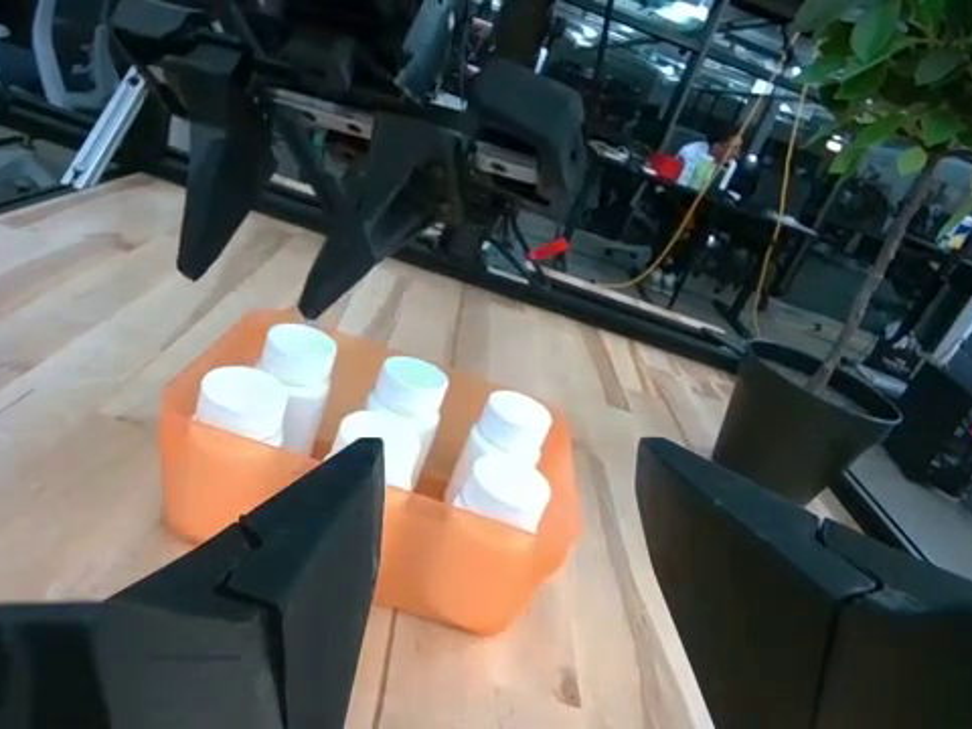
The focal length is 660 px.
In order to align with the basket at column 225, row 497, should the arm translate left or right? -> left
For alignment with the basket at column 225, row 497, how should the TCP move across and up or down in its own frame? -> left: 10.8 centimeters / down: 8.9 centimeters
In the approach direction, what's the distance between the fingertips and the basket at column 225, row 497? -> approx. 13.6 centimeters
